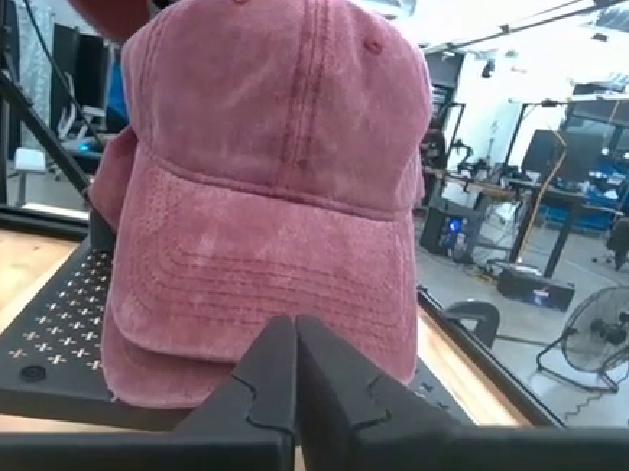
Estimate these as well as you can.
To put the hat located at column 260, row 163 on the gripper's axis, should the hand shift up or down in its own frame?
Up
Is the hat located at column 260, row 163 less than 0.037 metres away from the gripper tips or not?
No
